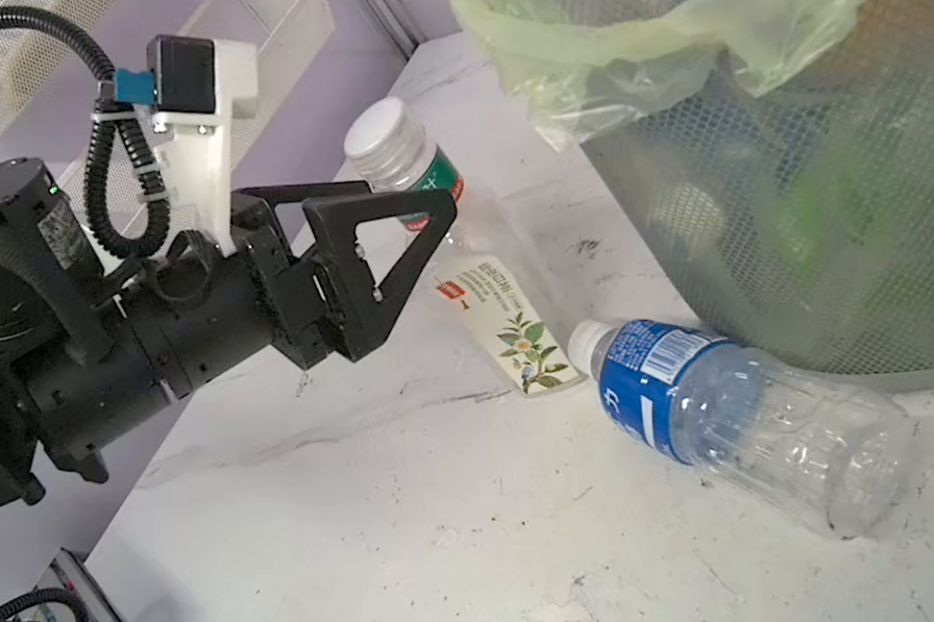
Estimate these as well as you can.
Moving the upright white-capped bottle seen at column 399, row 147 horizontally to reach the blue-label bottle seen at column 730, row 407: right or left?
right

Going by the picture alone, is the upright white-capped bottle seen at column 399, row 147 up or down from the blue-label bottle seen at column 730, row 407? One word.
up

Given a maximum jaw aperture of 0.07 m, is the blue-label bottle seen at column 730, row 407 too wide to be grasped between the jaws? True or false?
false

